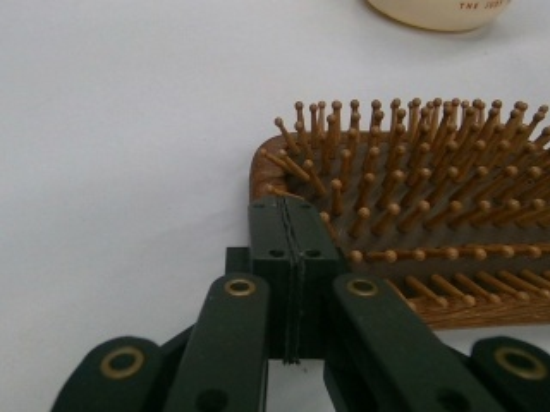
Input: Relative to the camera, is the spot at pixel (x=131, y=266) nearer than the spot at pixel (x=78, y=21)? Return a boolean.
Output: true
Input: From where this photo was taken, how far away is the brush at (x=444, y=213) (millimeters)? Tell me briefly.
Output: Around 120 mm.
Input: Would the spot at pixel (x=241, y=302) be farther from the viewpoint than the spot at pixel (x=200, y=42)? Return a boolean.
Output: false
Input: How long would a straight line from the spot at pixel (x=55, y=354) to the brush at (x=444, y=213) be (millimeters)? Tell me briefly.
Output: Estimated: 125 mm.
